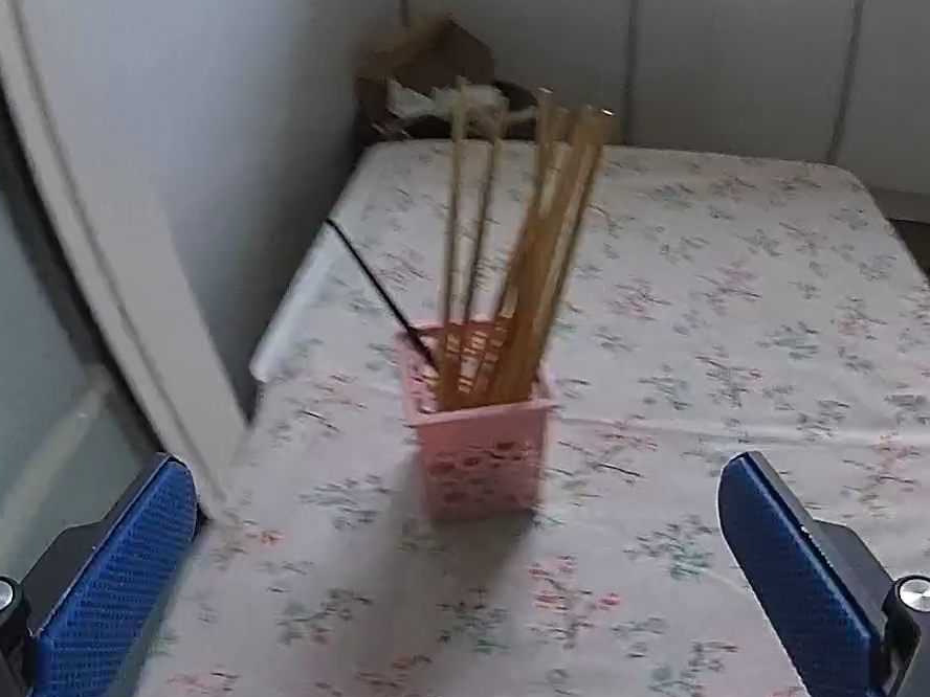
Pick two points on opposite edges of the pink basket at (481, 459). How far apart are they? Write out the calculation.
Actual size: about 6.9 cm
Edges: (414, 431), (548, 421)
Apparent size = sqrt((548 - 414)^2 + (431 - 421)^2) = 134 px
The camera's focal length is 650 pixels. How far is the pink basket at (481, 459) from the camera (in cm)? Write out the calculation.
Depth = focal length * actual size / apparent size = 650 * 6.9 / 134 = 33.5 cm
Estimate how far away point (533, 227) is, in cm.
31.5
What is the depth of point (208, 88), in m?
0.56
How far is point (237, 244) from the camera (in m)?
0.65
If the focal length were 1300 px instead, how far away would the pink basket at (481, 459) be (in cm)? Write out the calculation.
Depth = focal length * actual size / apparent size = 1300 * 6.9 / 134 = 66.9 cm
